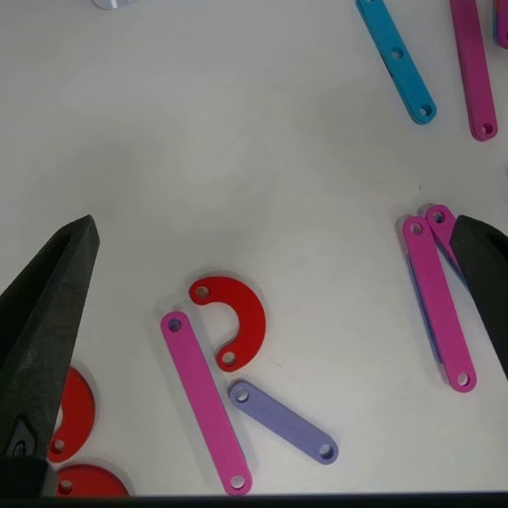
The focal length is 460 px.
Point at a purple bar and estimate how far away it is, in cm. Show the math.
Location: (283, 422)
Endpoints: (230, 385), (336, 457)
Apparent size = √((336 - 230)² + (457 - 385)²) = 128 px
Physical size ≈ 9.1 cm
Depth = focal length · physical size / apparent size = 460 · 9.1 / 128 = 32.7 cm
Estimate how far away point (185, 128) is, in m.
0.343
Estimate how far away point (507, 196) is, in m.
0.351
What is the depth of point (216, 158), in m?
0.341
